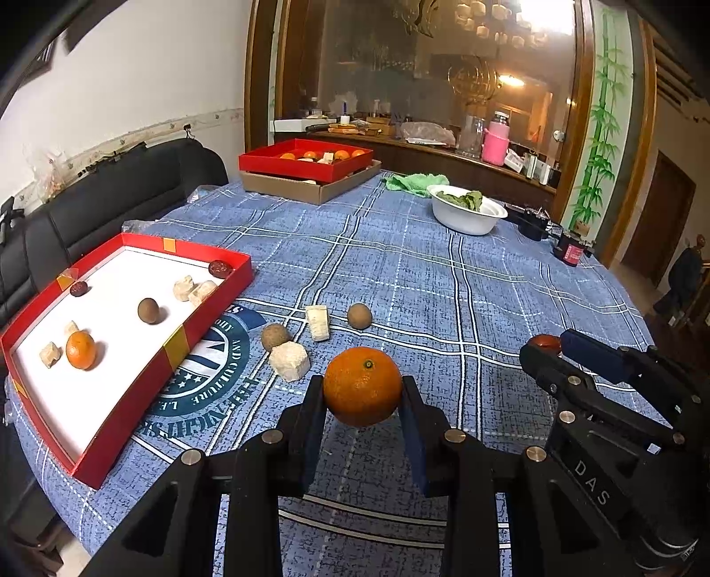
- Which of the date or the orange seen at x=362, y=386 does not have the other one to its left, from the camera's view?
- the orange
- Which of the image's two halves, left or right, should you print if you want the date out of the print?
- left
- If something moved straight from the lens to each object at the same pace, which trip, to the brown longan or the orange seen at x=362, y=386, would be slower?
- the brown longan
